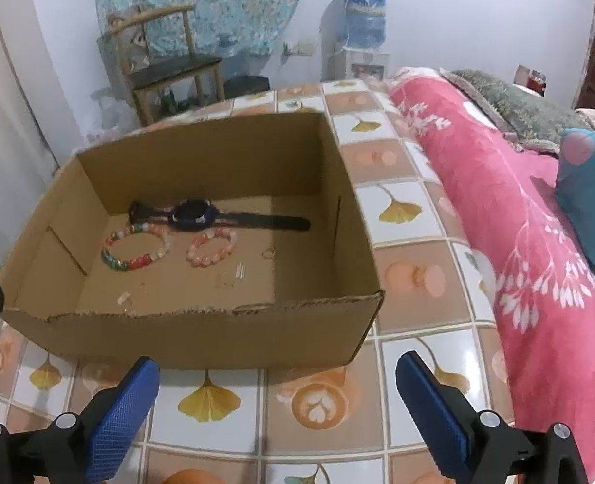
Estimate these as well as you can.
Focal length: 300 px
[request] What's the camera's distance to point <184, 84>?
[reply] about 160.6 centimeters
[request] What depth does the camera see point <30, 191> at?
[reply] about 108.3 centimeters
[request] How far is point <60, 379> from where the picture was taken?
[reply] about 21.0 centimeters
[request] Depth to point <52, 115>, please.
[reply] about 111.5 centimeters
[request] Check if point <375, 117> is closer to camera than point <181, 411>. (yes/no)
[reply] no
[request] Estimate depth: point <23, 197>.
[reply] about 101.9 centimeters
[request] Between point <23, 197> and point <375, 117>, how far is it?
[reply] about 159.1 centimeters
